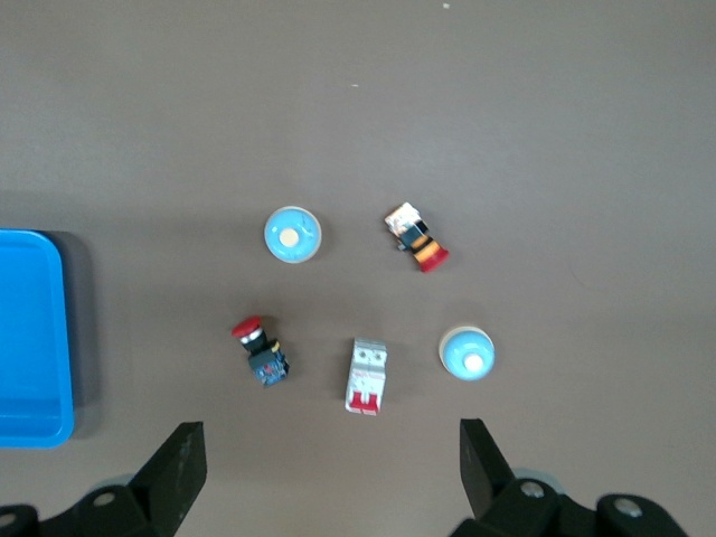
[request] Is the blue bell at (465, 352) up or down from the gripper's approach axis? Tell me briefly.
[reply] Move the gripper down.
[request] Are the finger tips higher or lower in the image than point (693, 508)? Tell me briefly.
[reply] In the image, the finger tips appear higher than point (693, 508).
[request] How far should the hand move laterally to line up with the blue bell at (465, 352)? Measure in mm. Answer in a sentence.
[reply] I need to move sideways to line up with the blue bell at (465, 352), and the move is 134 mm to the right.
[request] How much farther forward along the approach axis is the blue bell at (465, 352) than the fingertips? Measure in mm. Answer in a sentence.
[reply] The approach depth from the fingertips to the blue bell at (465, 352) is about 321 mm.
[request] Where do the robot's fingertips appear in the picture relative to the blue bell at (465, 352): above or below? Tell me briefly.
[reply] The robot's fingertips appear below the blue bell at (465, 352) in the picture.
